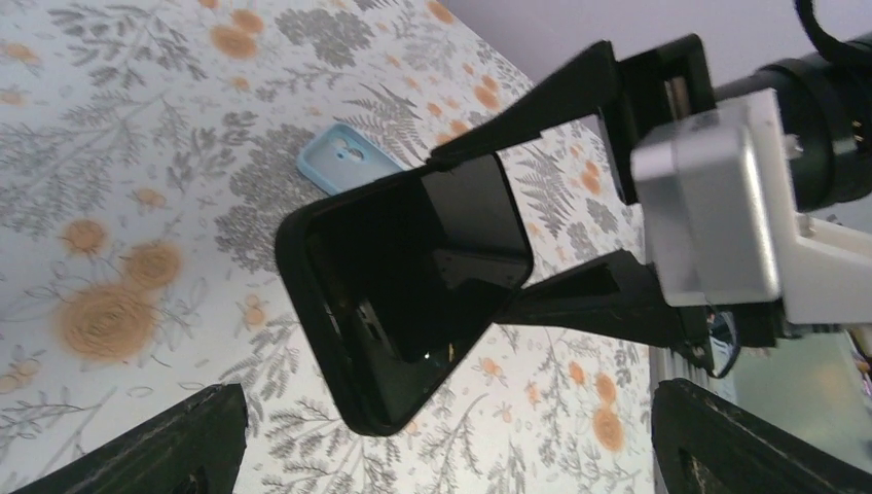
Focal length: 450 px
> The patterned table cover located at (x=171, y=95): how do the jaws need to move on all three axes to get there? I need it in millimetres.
213 millimeters to the left, 33 millimeters up, 286 millimeters forward
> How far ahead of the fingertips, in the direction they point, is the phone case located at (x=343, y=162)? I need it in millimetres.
323 millimeters
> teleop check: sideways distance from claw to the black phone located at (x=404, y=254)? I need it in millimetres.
14 millimeters to the left
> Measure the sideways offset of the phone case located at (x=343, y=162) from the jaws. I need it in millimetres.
91 millimeters to the left
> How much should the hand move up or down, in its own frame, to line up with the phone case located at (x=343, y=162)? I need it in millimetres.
30 millimeters down
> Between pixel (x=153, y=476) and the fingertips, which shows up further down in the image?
pixel (x=153, y=476)
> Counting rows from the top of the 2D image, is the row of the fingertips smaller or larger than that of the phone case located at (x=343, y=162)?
larger
